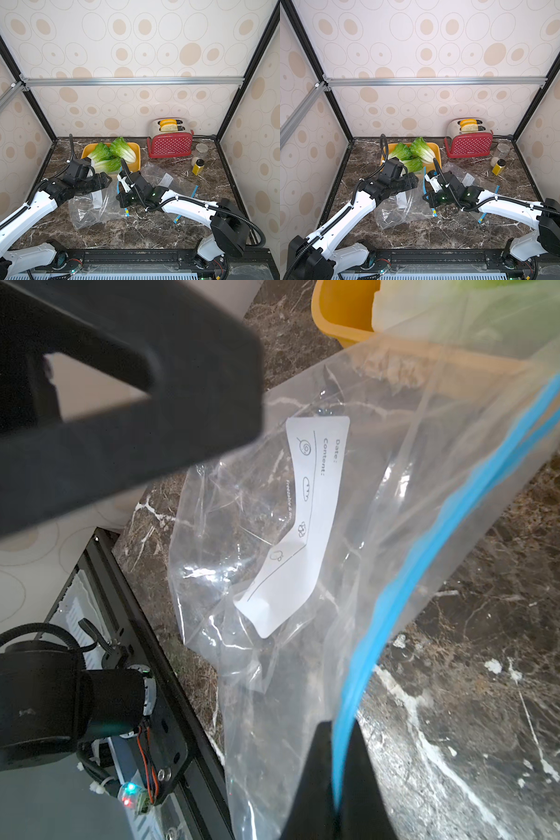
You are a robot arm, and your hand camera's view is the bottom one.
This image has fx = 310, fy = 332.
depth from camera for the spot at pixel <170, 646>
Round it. About 40 cm.
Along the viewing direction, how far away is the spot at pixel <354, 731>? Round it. About 8 cm.
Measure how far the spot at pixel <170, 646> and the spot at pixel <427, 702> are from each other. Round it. About 30 cm.
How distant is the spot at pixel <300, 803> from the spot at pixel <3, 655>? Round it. About 33 cm.
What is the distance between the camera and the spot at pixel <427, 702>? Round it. About 20 cm.
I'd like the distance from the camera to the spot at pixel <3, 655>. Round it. About 30 cm.
